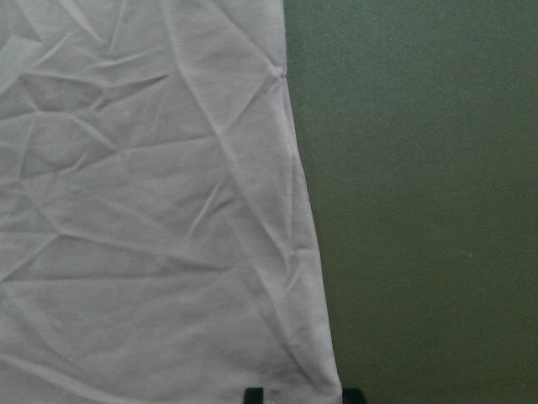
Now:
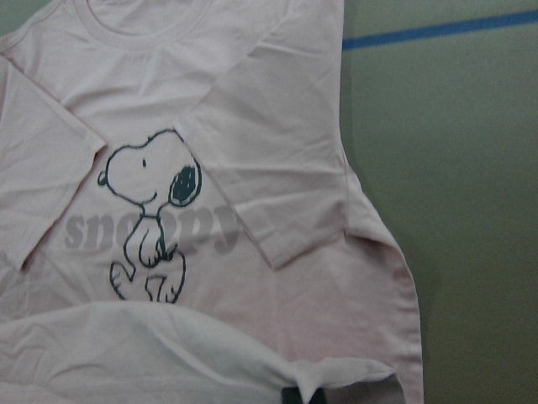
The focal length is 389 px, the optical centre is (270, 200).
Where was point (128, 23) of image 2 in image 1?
out of view
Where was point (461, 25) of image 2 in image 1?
out of view
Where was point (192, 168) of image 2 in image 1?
out of view
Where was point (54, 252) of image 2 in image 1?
out of view
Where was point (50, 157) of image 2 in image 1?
out of view
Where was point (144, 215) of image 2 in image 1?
out of view
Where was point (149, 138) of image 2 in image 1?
out of view
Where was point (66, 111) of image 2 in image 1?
out of view
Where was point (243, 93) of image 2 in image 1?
out of view
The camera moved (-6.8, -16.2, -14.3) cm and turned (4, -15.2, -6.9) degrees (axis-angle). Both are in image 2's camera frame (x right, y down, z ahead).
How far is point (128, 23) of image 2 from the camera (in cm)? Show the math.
In image 1: out of view, so can't triangulate
Depth ≈ 41.8 cm
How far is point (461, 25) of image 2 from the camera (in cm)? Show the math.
In image 1: out of view, so can't triangulate
Depth ≈ 31.0 cm
